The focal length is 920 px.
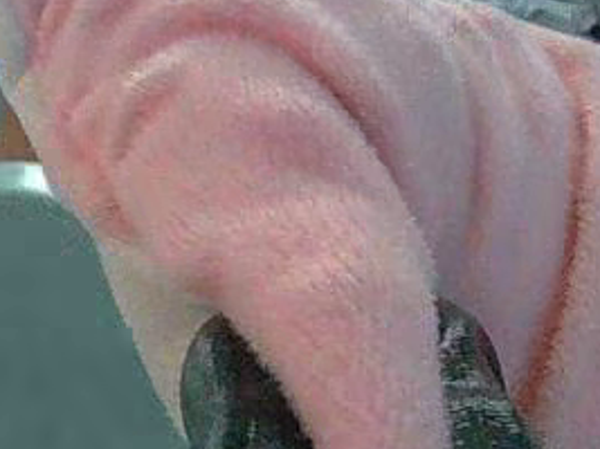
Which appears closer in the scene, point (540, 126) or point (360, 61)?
point (360, 61)

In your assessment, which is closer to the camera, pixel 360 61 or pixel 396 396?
pixel 396 396

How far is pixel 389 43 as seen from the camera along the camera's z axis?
11.1cm

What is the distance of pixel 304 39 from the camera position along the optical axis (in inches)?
3.96

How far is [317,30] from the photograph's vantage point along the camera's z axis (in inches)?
3.99

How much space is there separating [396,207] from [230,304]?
0.75 inches

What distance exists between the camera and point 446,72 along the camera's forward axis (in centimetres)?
11.5

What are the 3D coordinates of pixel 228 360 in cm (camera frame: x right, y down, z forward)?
(-0.6, 1.1, 7.2)

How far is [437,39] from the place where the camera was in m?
0.117

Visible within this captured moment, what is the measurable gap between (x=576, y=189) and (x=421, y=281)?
0.181ft

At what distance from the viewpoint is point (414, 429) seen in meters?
0.064

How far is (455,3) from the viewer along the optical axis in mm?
136

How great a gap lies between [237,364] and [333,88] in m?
0.039

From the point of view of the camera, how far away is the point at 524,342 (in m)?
0.109

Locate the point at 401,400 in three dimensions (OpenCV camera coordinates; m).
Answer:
(0.007, 0.013, 0.065)

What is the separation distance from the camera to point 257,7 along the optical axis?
0.340 feet

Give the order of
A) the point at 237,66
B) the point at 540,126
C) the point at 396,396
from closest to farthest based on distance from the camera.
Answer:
the point at 396,396
the point at 237,66
the point at 540,126

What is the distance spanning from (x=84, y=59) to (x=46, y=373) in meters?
0.295

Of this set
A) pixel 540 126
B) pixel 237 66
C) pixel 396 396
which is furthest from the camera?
pixel 540 126

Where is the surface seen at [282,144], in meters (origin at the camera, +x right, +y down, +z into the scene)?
(-0.002, -0.007, 0.087)
